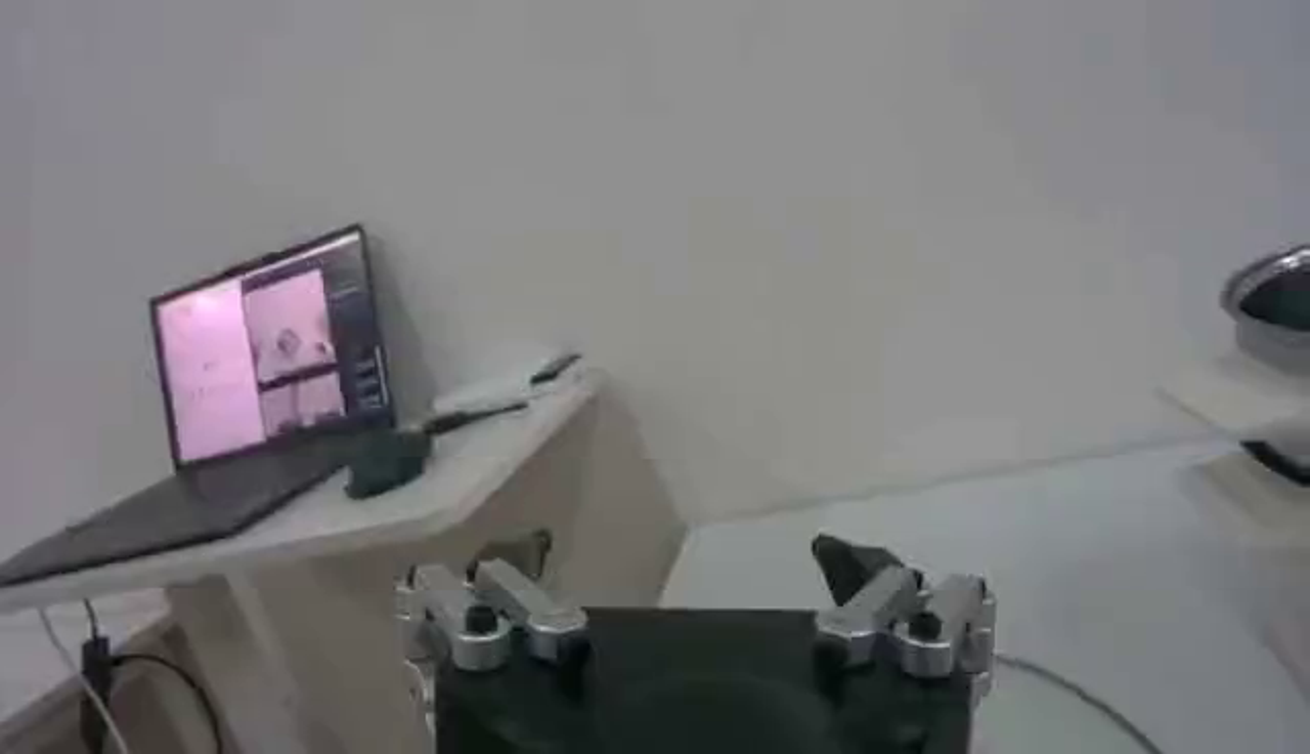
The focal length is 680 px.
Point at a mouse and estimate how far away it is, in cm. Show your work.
Position in the image: (389, 464)
Opposite edges: (348, 474), (430, 447)
Size in pixels = √((430 - 348)² + (474 - 447)²) = 86 px
Real size ≈ 7.1 cm
Distance from the camera = focal length × real size / size in pixels = 680 × 7.1 / 86 = 56.1 cm
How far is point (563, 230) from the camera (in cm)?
77.3
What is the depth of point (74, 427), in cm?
108.2
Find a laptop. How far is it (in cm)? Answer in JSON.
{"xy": [271, 357], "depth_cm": 86.8}
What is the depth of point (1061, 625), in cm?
47.5
